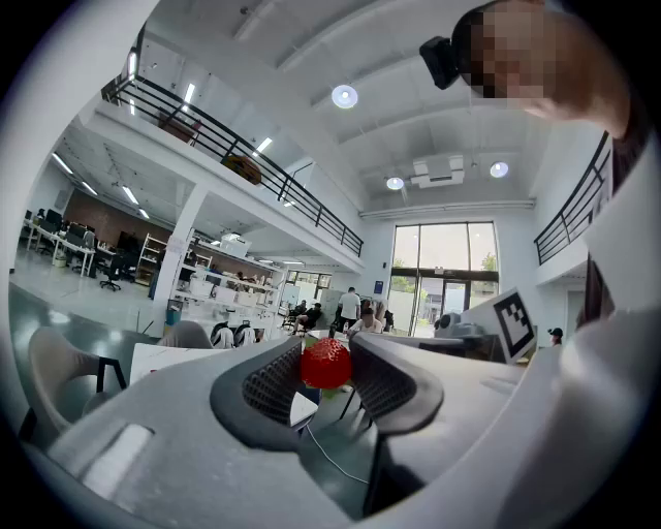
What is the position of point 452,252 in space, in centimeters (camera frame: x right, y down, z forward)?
(409.9, -33.0, 435.1)

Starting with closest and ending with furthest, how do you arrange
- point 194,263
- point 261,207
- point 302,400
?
point 302,400 < point 194,263 < point 261,207

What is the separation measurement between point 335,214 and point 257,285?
333.2cm

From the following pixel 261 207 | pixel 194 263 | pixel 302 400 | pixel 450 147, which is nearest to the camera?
pixel 302 400

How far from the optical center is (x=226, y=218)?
135.66 inches

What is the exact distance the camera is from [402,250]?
5.312m

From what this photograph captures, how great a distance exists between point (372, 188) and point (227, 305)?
5966 millimetres

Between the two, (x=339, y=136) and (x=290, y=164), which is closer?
(x=339, y=136)

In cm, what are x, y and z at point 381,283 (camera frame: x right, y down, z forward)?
(182.5, 72.6, 519.0)

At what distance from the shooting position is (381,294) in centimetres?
505.9

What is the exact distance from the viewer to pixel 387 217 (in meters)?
5.572

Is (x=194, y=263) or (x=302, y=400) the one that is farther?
(x=194, y=263)

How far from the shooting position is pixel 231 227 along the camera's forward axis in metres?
4.023

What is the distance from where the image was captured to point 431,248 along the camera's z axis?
15.702 ft

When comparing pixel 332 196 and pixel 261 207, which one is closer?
pixel 261 207

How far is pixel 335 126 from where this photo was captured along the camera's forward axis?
3.635m

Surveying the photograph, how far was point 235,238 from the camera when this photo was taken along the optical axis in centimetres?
244.9

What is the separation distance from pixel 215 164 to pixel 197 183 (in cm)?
39.6

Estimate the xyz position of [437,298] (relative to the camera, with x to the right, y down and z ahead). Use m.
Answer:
(3.436, 1.124, 4.289)

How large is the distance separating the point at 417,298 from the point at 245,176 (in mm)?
5713

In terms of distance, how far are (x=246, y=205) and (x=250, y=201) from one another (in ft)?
0.324

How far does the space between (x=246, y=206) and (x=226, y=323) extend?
196.8cm

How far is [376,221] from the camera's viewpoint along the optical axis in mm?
6062
